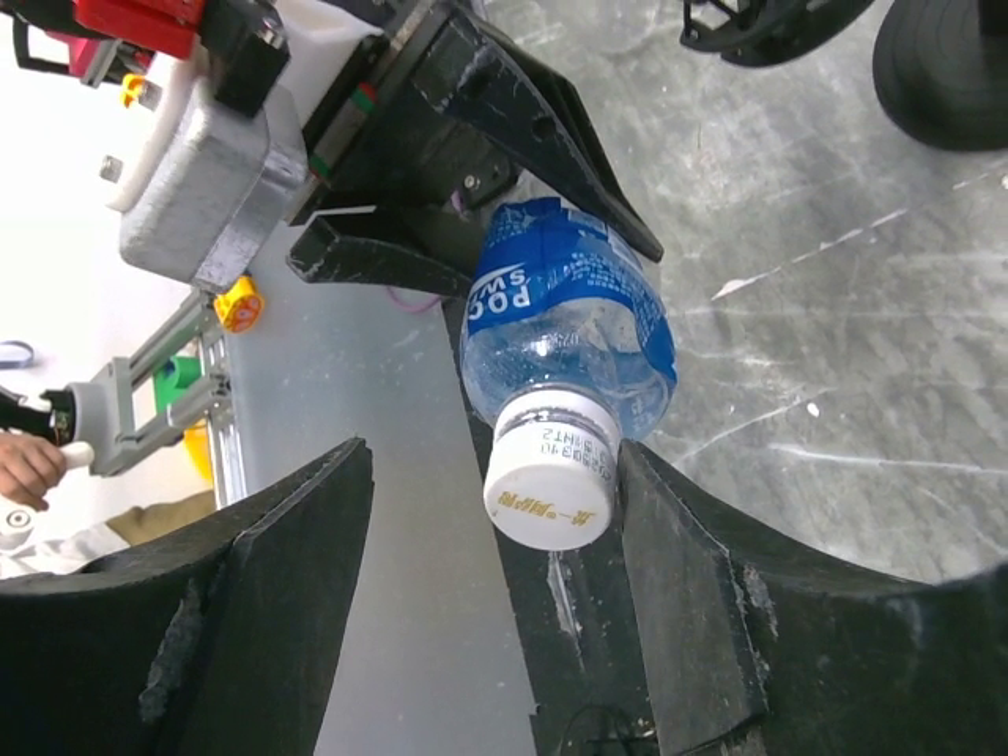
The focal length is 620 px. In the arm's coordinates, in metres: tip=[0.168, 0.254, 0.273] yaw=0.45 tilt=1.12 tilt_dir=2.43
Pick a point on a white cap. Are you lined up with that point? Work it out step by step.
White cap: at (552, 476)
Spot straight below the gripper: (493, 451)
Gap right in the image ≈ 0.020 m
Gap up in the image ≈ -0.005 m
Image right, in the arm's axes = (cos(yaw), sin(yaw)) = (cos(0.45), sin(0.45)) = (0.900, 0.435)
Image up, in the arm's axes = (-sin(yaw), cos(yaw)) = (-0.435, 0.900)
Move = gap right * image right + gap up * image up = 0.020 * (0.900, 0.435) + (-0.005) * (-0.435, 0.900) = (0.020, 0.004) m
New position = tip + move = (0.168, 0.254) + (0.020, 0.004) = (0.188, 0.258) m
Length of the move = sqrt(0.020^2 + 0.004^2) = 0.02040 m
Lined up (within 0.02 m)? 0.02040 >= 0.02, so no
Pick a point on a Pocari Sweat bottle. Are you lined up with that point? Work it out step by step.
Pocari Sweat bottle: at (569, 353)
Spot straight below the gripper: (493, 451)
Gap right in the image ≈ 0.007 m
Gap up in the image ≈ 0.026 m
Image right, in the arm's axes = (cos(yaw), sin(yaw)) = (cos(0.45), sin(0.45)) = (0.900, 0.435)
Image up, in the arm's axes = (-sin(yaw), cos(yaw)) = (-0.435, 0.900)
Move = gap right * image right + gap up * image up = 0.007 * (0.900, 0.435) + 0.026 * (-0.435, 0.900) = (-0.005, 0.026) m
New position = tip + move = (0.168, 0.254) + (-0.005, 0.026) = (0.163, 0.280) m
Length of the move = sqrt((-0.005)^2 + 0.026^2) = 0.026 m
Lined up (within 0.02 m)? 0.026 >= 0.02, so no
